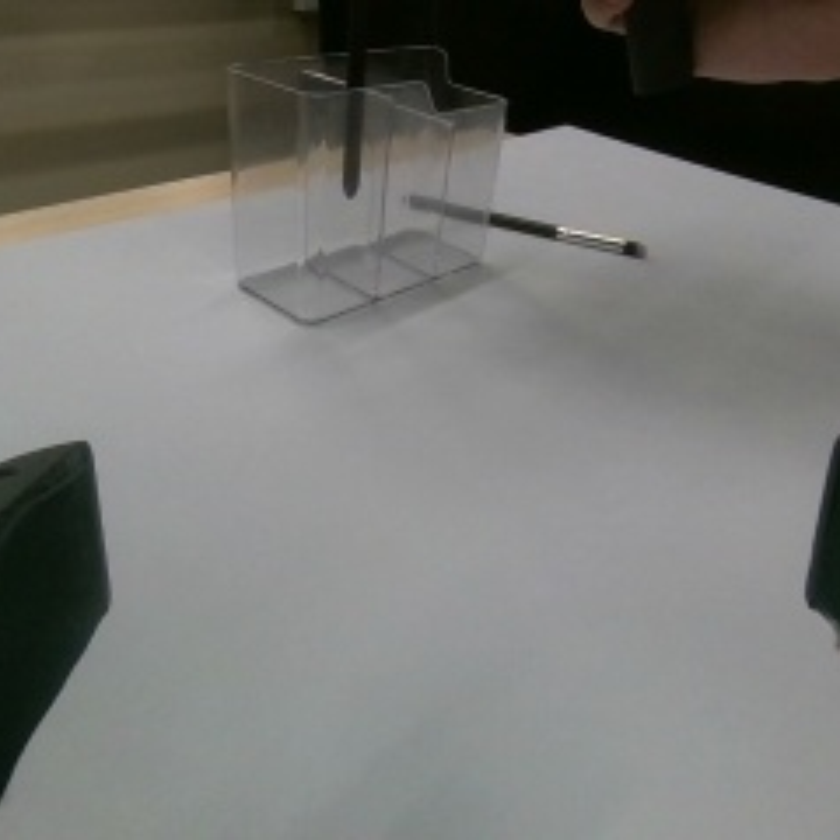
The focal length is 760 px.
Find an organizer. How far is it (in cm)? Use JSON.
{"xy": [376, 173], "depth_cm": 32.4}
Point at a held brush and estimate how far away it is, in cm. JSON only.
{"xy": [351, 120], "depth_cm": 30.3}
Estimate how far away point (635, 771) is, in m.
0.177
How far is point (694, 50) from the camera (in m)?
0.302
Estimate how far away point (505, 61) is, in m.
1.160
